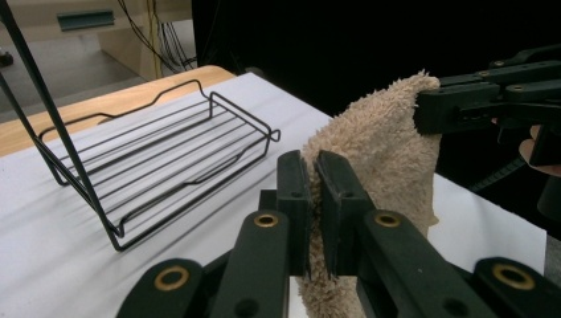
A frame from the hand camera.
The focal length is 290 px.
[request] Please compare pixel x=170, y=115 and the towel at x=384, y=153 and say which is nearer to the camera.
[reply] The towel at x=384, y=153 is nearer the lens.
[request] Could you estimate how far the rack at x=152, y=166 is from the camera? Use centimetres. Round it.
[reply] Close to 33 cm.
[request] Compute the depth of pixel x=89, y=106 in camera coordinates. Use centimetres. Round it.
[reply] About 43 cm from the camera.
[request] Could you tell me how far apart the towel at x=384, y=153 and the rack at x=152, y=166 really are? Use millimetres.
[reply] 274 mm or so.
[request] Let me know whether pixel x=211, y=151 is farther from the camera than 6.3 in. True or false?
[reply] true
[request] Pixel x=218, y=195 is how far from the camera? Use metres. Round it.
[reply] Close to 0.32 m.
